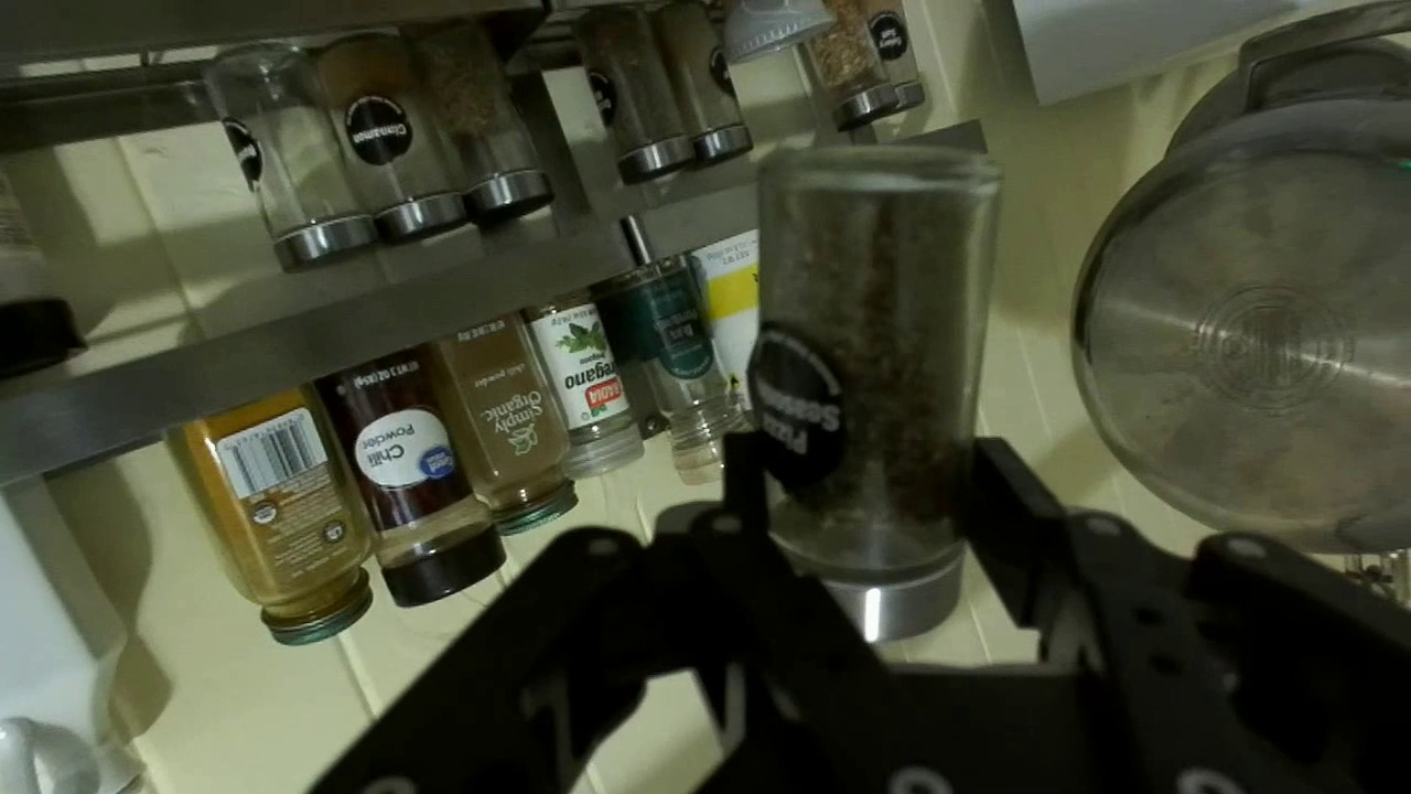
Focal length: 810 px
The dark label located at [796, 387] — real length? 2.8 cm
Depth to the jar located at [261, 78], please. 34.7 cm
